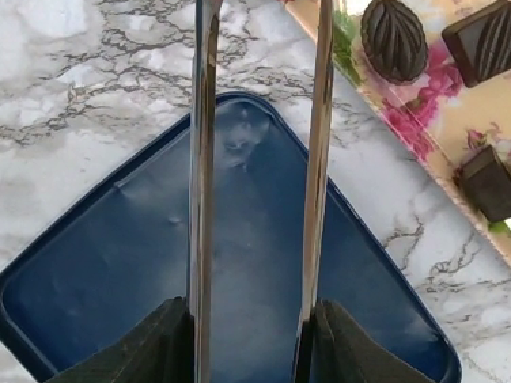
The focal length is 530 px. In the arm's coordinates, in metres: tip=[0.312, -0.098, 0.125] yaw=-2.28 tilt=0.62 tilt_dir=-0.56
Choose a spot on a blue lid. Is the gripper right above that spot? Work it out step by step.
Blue lid: at (245, 251)
Going straight down, the gripper lands at: (285, 224)
Offset right in the picture ≈ -0.020 m
Offset up in the picture ≈ -0.015 m
Picture right, in the arm's axes = (cos(yaw), sin(yaw)) = (cos(-2.28), sin(-2.28)) = (-0.651, -0.759)
Picture up, in the arm's axes = (-sin(yaw), cos(yaw)) = (0.759, -0.651)
Move = offset right × picture right + offset up × picture up = -0.020 × (-0.651, -0.759) + (-0.015) × (0.759, -0.651) = (0.002, 0.025) m
Target = tip + move = (0.312, -0.098) + (0.002, 0.025) = (0.314, -0.073) m
Length of the move = √(0.002² + 0.025²) = 0.025 m
Lined up (within 0.02 m)? 0.025 ≥ 0.02, so no
